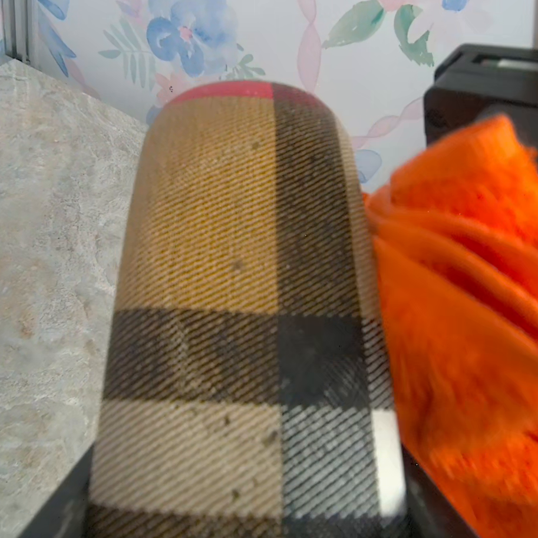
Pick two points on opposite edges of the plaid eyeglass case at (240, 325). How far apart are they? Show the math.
True size ≈ 5.6 cm
Edge pixels: (112, 327), (379, 324)
Size in the image = √((379 − 112)² + (327 − 324)²) = 267 px
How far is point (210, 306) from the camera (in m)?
0.080
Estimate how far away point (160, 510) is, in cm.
6.7
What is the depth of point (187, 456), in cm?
7.0
